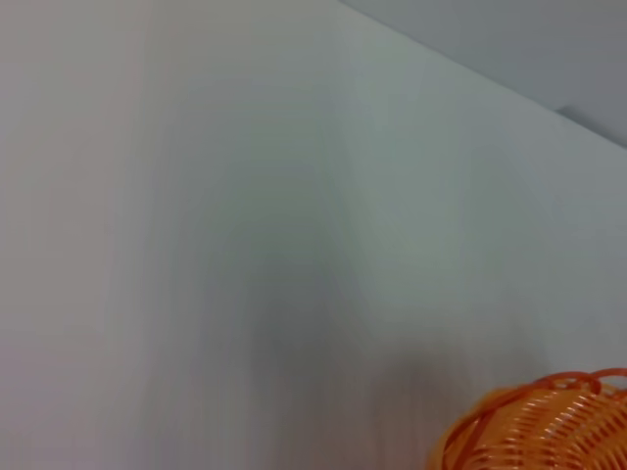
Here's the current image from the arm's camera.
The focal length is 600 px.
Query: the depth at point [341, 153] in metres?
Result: 0.306
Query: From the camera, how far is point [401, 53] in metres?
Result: 0.374
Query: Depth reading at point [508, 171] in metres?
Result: 0.405
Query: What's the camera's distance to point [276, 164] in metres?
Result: 0.275
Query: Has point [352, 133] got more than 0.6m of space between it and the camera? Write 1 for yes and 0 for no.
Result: 0
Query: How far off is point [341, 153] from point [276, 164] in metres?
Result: 0.045
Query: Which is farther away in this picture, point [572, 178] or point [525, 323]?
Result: point [572, 178]
